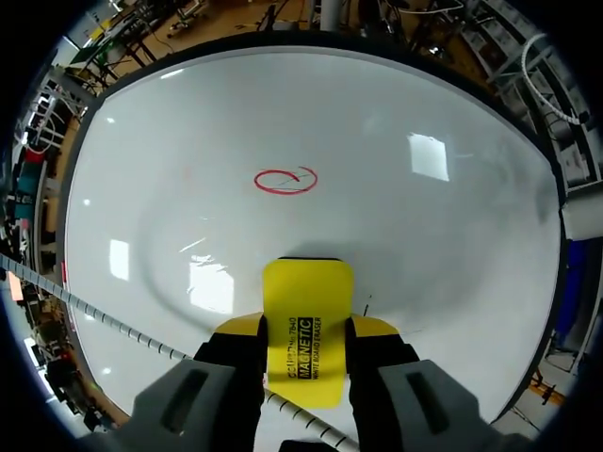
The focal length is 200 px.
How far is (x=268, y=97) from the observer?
0.137m

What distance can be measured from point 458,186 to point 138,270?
0.295m

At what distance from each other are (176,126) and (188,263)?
126 mm

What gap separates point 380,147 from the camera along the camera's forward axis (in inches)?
5.23

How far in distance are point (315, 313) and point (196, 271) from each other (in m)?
0.095

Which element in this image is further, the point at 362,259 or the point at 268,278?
the point at 362,259

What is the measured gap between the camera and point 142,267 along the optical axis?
0.431 ft

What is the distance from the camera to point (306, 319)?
93mm

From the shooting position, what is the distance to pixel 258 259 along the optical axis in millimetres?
130

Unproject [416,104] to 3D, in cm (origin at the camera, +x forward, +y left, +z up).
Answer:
(13.4, -10.2, 11.7)

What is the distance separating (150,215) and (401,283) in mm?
211

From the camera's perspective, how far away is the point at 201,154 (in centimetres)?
13.5

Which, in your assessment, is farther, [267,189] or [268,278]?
[267,189]

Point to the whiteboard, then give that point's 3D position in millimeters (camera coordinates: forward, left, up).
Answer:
[424, 244], at (129, -88, -10)

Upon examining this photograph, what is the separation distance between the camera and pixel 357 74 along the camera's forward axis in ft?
0.449

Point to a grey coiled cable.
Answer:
(94, 316)

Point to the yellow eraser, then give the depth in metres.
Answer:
(307, 287), 0.097 metres

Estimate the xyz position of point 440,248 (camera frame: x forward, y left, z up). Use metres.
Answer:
(0.129, -0.104, -0.014)

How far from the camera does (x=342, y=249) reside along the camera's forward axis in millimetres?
130
